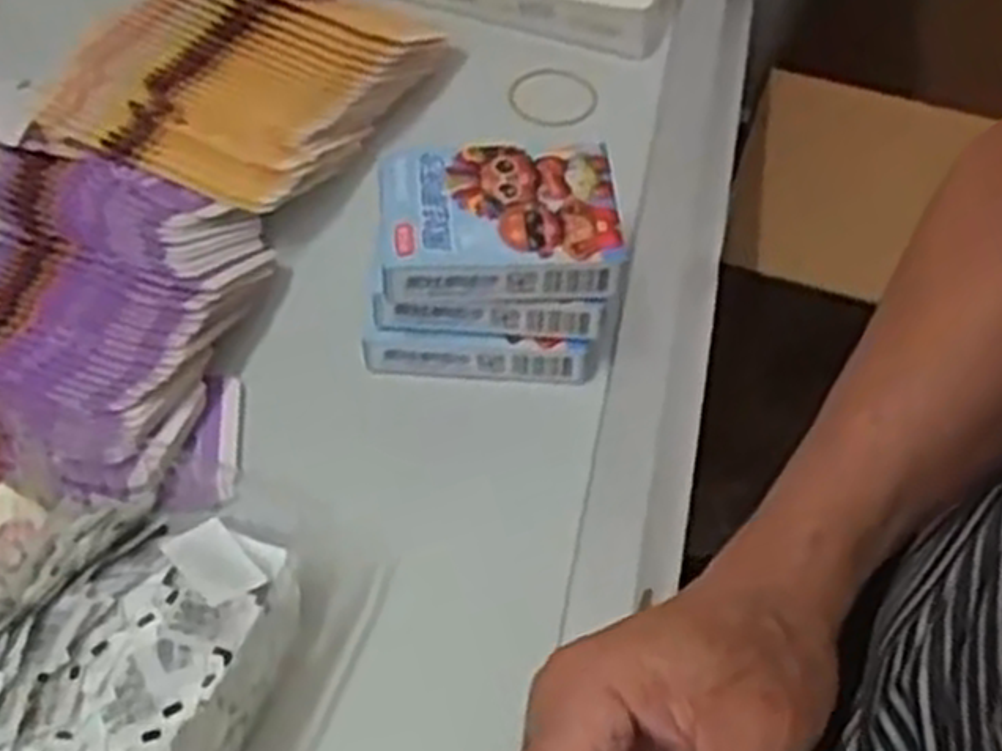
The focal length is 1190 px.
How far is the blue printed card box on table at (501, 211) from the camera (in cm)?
46.3
